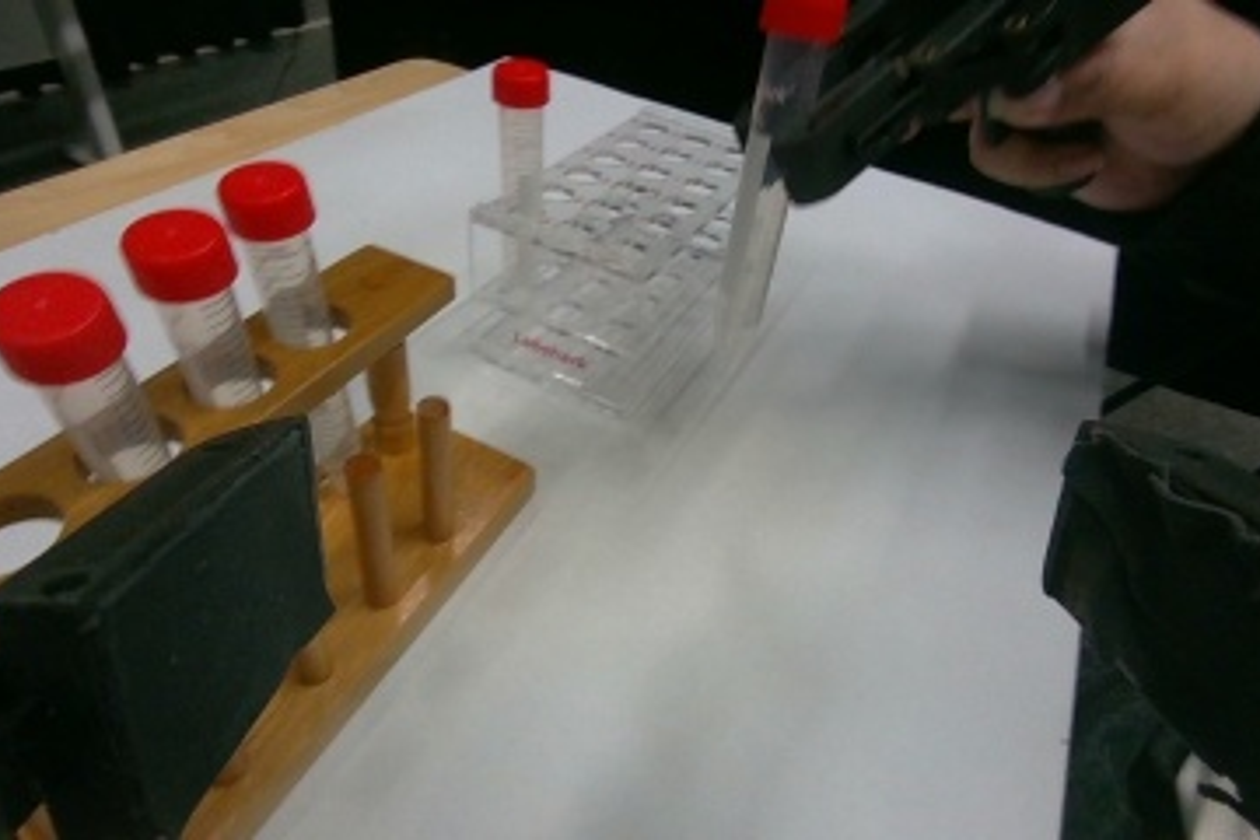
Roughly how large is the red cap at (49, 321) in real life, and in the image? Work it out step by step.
True span ≈ 2.1 cm
Opposite edges: (28, 279), (78, 379)
Apparent span = √((78 - 28)² + (379 - 279)²) = 112 px
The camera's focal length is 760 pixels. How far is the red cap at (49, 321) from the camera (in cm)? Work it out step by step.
Distance = focal length · true span / apparent span = 760 · 2.1 / 112 = 14.2 cm
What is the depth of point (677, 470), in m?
0.310
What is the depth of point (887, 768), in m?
0.225
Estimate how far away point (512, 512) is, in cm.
27.9
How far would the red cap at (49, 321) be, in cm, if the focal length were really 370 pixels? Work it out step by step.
Distance = focal length · true span / apparent span = 370 · 2.1 / 112 = 6.9 cm
